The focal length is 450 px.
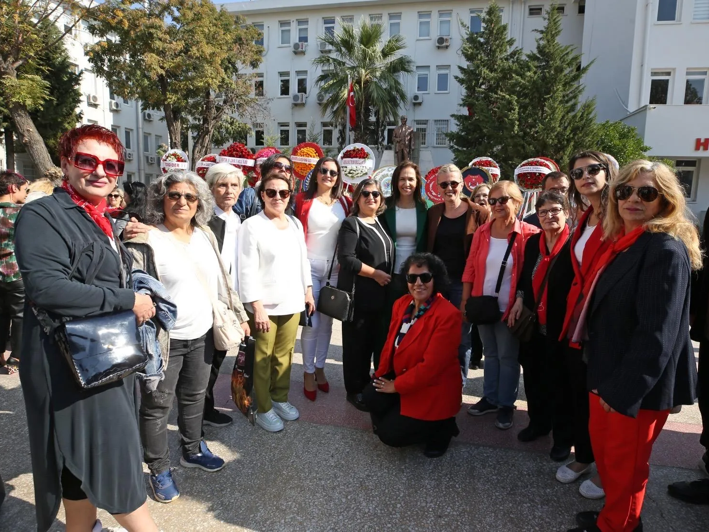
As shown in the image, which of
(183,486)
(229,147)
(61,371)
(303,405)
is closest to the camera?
(61,371)

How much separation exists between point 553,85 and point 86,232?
19496 mm

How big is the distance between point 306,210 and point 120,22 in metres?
15.9

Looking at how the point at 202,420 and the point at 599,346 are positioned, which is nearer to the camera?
the point at 599,346

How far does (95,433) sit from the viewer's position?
176cm

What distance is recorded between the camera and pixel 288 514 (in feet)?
8.02

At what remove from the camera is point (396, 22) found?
2691 cm

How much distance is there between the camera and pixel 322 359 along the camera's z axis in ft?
13.4

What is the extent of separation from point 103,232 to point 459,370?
2300 millimetres

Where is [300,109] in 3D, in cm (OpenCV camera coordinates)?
(-341, -995, 2847)

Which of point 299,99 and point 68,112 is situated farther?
point 299,99

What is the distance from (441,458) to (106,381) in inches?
86.4

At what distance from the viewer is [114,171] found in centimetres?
185

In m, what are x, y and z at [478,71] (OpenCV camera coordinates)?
(5.56, -8.69, 19.78)

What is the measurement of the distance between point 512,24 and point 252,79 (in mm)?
14840

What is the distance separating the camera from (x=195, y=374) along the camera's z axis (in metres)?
2.66

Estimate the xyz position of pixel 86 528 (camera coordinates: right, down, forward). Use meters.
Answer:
(-1.15, 1.13, 1.94)

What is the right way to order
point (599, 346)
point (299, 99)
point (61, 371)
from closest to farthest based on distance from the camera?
point (61, 371) → point (599, 346) → point (299, 99)

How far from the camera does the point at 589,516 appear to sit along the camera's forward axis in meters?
2.29

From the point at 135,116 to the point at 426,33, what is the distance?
19032mm

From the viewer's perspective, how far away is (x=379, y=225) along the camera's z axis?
373 cm

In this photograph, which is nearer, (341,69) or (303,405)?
(303,405)

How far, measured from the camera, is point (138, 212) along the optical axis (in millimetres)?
2523
